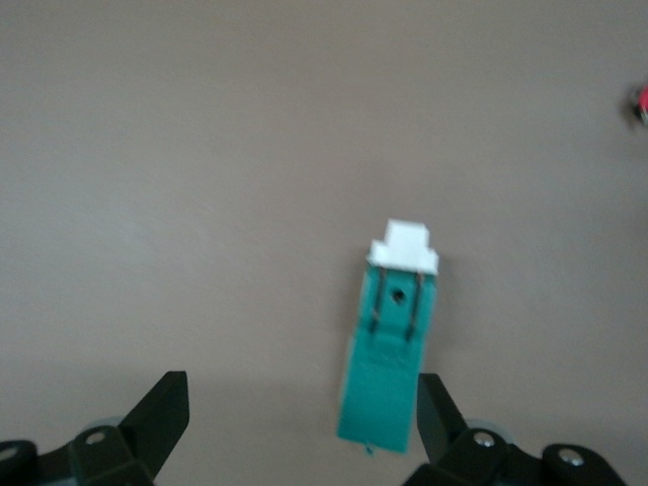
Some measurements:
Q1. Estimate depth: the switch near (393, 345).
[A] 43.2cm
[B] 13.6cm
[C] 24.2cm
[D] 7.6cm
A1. [C]

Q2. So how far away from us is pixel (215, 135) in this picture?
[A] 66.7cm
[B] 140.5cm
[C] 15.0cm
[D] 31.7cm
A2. [D]

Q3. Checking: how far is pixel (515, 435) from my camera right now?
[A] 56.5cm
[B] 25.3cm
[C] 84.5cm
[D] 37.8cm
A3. [B]

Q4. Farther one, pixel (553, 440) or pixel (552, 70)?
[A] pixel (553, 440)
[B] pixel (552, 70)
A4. [B]

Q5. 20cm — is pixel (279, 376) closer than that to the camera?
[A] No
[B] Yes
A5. [A]

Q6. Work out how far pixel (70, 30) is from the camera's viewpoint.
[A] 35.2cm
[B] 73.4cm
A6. [A]

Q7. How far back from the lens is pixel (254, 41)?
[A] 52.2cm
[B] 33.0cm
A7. [B]

